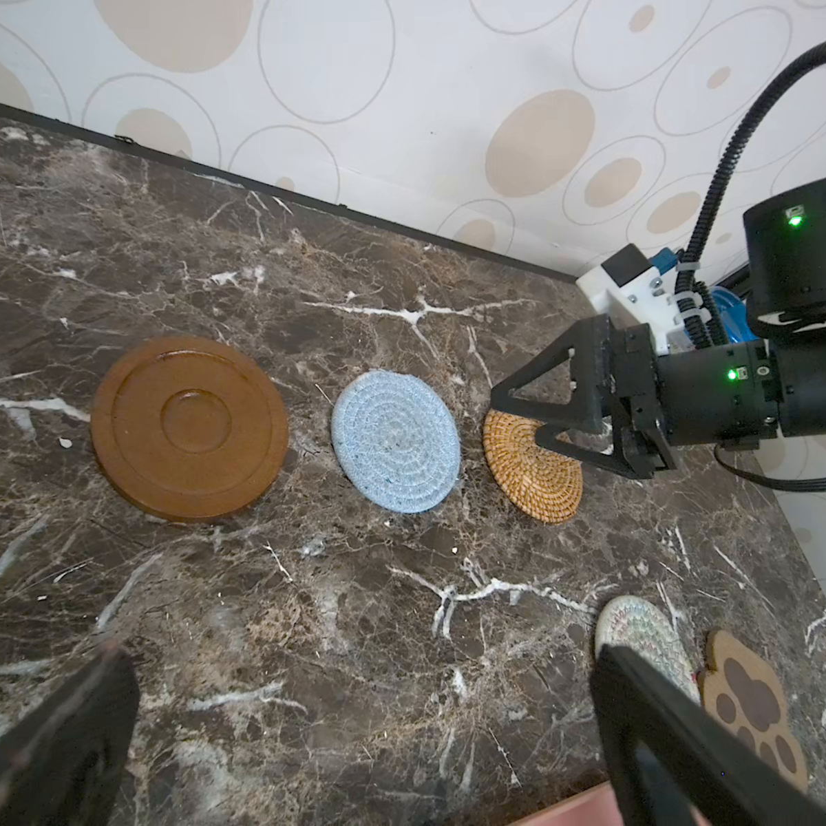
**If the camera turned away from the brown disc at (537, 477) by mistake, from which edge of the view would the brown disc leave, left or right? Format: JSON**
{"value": "right"}

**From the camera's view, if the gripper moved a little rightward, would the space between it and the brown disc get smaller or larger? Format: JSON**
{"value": "smaller"}

